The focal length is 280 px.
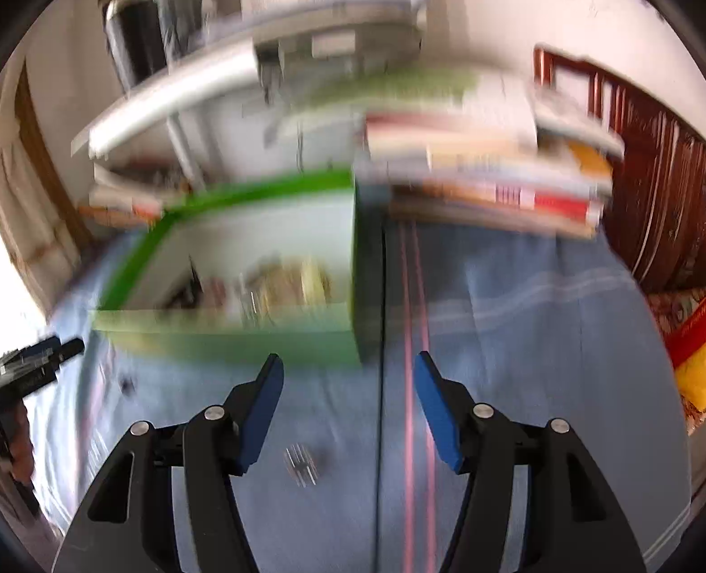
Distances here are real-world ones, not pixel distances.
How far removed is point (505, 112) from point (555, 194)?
0.444ft

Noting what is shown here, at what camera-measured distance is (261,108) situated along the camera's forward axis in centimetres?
41.8

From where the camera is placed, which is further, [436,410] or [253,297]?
[253,297]

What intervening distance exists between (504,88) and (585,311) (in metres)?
0.233

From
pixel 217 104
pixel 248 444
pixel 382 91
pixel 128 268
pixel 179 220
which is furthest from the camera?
pixel 217 104

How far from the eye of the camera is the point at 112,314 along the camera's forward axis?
21.8 centimetres

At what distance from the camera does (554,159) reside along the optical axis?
0.683 ft

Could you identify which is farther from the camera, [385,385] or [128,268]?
[128,268]

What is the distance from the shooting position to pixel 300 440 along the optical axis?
0.566 feet

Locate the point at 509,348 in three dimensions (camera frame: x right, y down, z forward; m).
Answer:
(0.123, 0.048, 0.189)

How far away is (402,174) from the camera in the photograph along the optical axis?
0.258 meters

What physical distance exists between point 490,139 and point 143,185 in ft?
1.856

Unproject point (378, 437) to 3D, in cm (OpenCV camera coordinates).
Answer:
(1.8, 10.3, 16.9)

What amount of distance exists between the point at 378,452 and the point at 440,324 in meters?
0.114

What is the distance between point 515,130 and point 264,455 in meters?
0.296

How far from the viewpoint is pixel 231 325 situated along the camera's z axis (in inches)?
6.41

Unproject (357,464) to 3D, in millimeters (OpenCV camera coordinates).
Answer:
(3, 118, 157)

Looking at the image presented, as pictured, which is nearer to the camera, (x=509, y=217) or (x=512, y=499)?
(x=512, y=499)

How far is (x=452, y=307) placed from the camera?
231 mm

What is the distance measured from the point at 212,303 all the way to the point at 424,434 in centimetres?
24.3

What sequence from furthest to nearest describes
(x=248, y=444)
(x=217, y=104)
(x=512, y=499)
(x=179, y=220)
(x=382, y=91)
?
(x=217, y=104)
(x=179, y=220)
(x=382, y=91)
(x=512, y=499)
(x=248, y=444)

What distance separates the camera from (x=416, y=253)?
11.00 inches

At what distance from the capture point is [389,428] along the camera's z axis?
0.172 m
